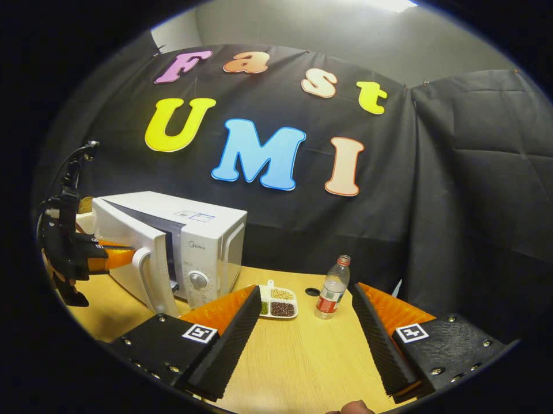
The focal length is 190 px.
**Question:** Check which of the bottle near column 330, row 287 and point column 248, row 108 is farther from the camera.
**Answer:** point column 248, row 108

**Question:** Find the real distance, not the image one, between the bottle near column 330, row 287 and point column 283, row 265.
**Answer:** around 391 millimetres

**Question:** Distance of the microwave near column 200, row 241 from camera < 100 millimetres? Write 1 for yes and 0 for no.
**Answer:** 0

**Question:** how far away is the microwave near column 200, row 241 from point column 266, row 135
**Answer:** around 579 millimetres

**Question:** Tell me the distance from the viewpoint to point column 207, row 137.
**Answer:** around 698 millimetres

